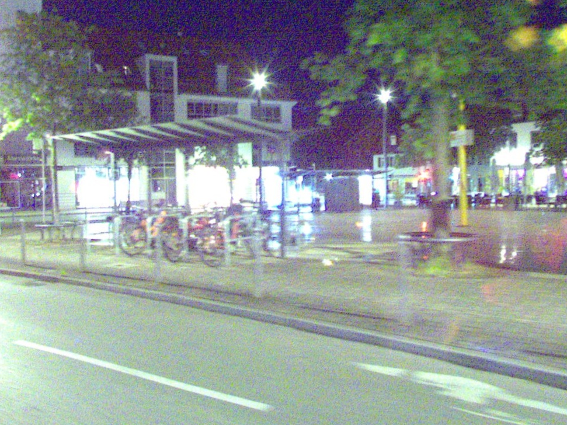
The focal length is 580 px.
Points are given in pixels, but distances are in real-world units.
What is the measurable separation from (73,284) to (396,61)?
6416 millimetres

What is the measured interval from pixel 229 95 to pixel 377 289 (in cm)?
5085

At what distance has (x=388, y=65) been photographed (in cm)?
1016

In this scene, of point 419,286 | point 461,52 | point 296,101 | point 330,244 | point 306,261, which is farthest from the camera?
point 296,101

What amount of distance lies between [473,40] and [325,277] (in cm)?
426

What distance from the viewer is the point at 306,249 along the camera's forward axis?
1267 centimetres

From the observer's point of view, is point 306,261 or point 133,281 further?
point 306,261

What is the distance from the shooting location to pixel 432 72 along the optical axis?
31.6ft

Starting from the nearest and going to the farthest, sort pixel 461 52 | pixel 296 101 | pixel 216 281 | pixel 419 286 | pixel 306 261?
pixel 419 286, pixel 216 281, pixel 461 52, pixel 306 261, pixel 296 101

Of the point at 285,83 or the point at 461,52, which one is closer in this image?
the point at 461,52

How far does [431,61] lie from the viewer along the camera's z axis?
8896 millimetres

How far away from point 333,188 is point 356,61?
2818 centimetres

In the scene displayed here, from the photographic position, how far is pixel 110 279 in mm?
9119

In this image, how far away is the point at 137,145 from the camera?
12.6 metres

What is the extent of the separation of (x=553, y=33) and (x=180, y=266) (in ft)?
22.0

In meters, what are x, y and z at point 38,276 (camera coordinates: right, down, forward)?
(-4.34, 1.12, 9.82)

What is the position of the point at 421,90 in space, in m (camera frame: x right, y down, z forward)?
(2.17, -1.94, 9.98)

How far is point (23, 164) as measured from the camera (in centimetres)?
4228

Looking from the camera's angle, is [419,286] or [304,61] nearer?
[419,286]

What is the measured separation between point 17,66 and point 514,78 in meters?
15.0

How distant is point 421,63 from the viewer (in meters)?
8.80

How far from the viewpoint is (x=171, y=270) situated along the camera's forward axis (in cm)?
987

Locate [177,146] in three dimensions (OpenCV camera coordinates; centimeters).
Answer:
(-228, -138, 1233)
